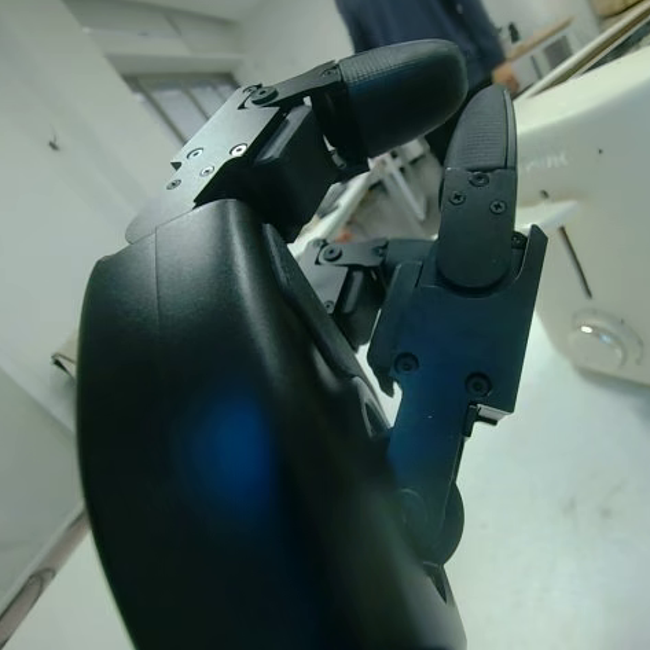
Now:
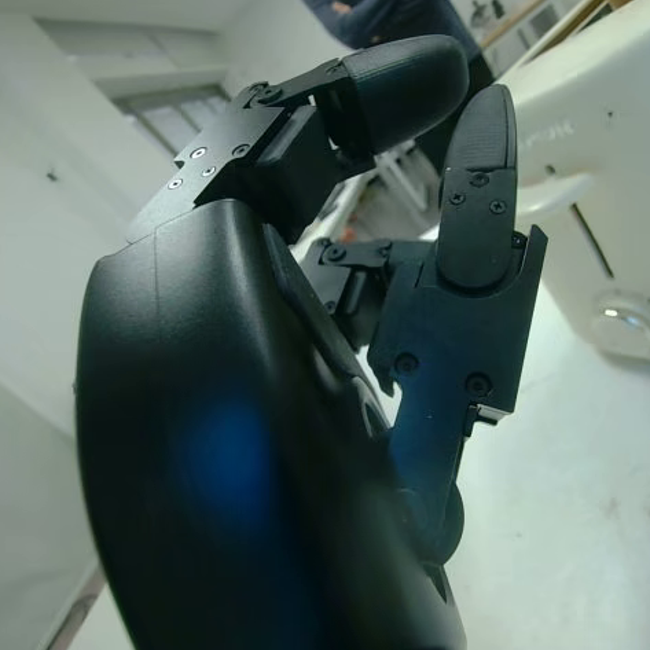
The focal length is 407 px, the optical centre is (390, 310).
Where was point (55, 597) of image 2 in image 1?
[13, 569]
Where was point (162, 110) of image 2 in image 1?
[172, 92]
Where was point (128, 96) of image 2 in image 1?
[139, 74]
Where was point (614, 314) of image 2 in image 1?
[590, 330]
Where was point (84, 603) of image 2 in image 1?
[41, 577]
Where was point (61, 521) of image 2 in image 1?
[26, 493]
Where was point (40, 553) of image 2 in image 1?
[2, 523]
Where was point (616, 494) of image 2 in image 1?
[576, 496]
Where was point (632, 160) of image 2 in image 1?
[616, 193]
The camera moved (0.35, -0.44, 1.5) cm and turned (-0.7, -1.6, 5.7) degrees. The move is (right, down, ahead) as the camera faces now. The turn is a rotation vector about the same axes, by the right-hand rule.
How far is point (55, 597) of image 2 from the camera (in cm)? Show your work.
In image 1: (13, 569)
Lens distortion: too large to triangulate
Depth ~ 115.2 cm
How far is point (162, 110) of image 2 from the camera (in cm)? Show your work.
In image 1: (172, 92)
Lens distortion: small
With the camera's turn undone = (172, 92) rotated by (0.7, 1.6, -5.7) degrees = (165, 111)
Disparity in x = 165 - 162 = 3 px, too small to triangulate
Depth ~ 262.8 cm
